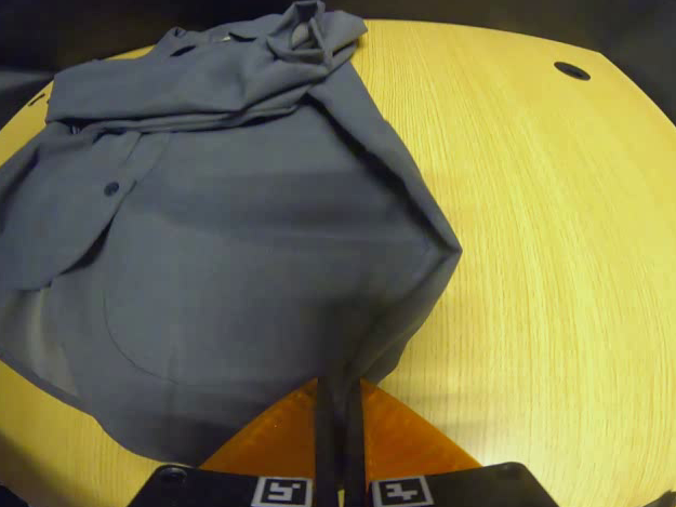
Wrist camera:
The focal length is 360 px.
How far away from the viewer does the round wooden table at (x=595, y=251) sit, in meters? Somewhere near 0.193 meters.
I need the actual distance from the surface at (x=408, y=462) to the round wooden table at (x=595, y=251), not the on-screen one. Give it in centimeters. Close to 20.4 centimeters.
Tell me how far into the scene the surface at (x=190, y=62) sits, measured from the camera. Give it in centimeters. Roughly 28.3 centimeters from the viewpoint.
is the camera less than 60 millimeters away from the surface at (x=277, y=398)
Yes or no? No.
